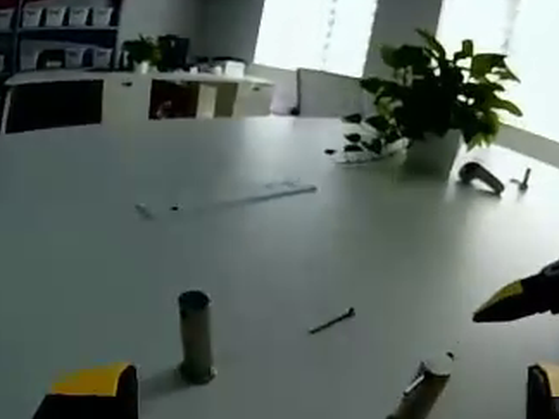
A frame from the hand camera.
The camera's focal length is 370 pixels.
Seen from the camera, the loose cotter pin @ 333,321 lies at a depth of 30 cm.
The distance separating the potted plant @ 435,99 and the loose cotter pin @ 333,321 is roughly 68 cm.
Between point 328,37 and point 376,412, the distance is 361 cm.
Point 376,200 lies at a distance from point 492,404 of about 43 cm.
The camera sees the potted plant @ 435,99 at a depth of 79 cm.
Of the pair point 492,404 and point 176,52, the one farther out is point 176,52.
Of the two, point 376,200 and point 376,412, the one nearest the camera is point 376,412.
